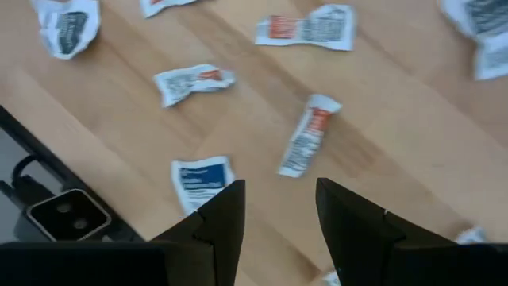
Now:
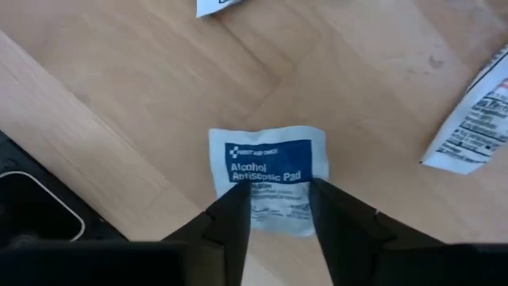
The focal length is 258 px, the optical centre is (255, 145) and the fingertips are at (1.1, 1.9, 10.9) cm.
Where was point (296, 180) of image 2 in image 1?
[218, 187]
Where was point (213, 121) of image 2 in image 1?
[174, 157]
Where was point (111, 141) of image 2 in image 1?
[127, 169]
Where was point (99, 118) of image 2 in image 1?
[121, 158]
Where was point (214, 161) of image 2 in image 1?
[174, 178]
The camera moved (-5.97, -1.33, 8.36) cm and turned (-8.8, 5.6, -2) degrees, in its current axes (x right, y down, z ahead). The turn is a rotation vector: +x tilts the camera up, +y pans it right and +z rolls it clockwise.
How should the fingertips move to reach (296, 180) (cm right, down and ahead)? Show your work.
In image 1: (218, 187)
Lens distortion: small
With the camera's turn undone = (218, 187) rotated by (8.8, -5.6, 2) degrees = (192, 146)
Shift in x = 192 - 296 = -104 px
Pixels from centre = 192 - 255 = -63 px
Depth = (focal length * move right - pixels from centre * move ahead) / shift = (258 * (-5.97) - (-63) * 8.36) / (-104) = (-1540.26 - (-526.68)) / (-104) = -1013.58 / (-104) = 9.7 cm
Right of the camera = (x - centre x) * depth / focal length = (296 - 255) * 9.7 / 258 = 1.5 cm
Down from the camera = (y - centre y) * depth / focal length = (180 - 145) * 9.7 / 258 = 1.3 cm
Offset = (right, down, depth) - fingertips = (1.5, 1.3, 9.7) - (1.1, 1.9, 10.9) = (0.4, -0.6, -1.2) cm
Between the fingers? yes
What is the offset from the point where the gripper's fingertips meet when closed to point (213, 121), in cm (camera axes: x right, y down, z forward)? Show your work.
In image 1: (174, 157)
Lens distortion: small
With the camera's turn undone = (174, 157) rotated by (8.8, -5.6, 2) degrees = (145, 114)
Shift in x = 145 - 213 = -68 px
Pixels from centre = 145 - 255 = -110 px
Depth = (focal length * move right - pixels from centre * move ahead) / shift = (258 * (-5.97) - (-110) * 8.36) / (-68) = (-1540.26 - (-919.6)) / (-68) = -620.66 / (-68) = 9.1 cm
Right of the camera = (x - centre x) * depth / focal length = (213 - 255) * 9.1 / 258 = -1.5 cm
Down from the camera = (y - centre y) * depth / focal length = (121 - 145) * 9.1 / 258 = -0.8 cm
Offset = (right, down, depth) - fingertips = (-1.5, -0.8, 9.1) - (1.1, 1.9, 10.9) = (-2.6, -2.7, -1.8) cm
Between the fingers? no
